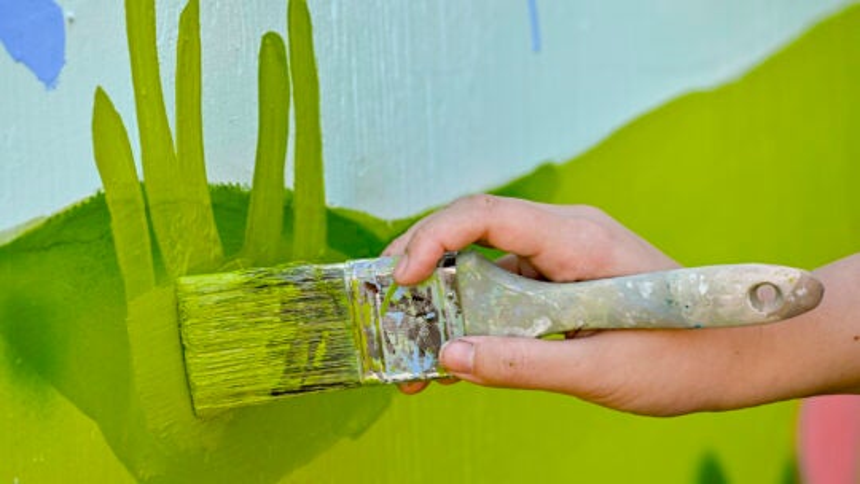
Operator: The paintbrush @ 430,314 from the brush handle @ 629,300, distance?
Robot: 8.0 cm
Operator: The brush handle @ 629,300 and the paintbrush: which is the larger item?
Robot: the paintbrush
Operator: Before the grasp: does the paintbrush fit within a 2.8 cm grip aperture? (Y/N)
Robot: N
